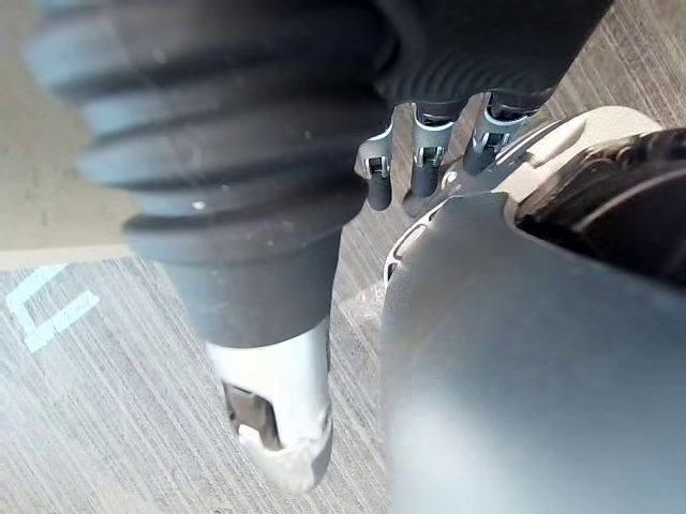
Query: Depth estimate for the spot at (676,99), please.
Result: 42.0 cm
Query: For the spot at (560,255) and the spot at (253,136), which is farther from the camera?
Result: the spot at (560,255)
Query: the depth at the spot at (44,431)?
Result: 68.2 cm
Query: Where along the depth axis is the spot at (528,108), counting from the camera?
Result: 13.9 cm
Query: Identify whichever of the spot at (546,387) and the spot at (154,360) lies farther from the camera.
Result: the spot at (154,360)
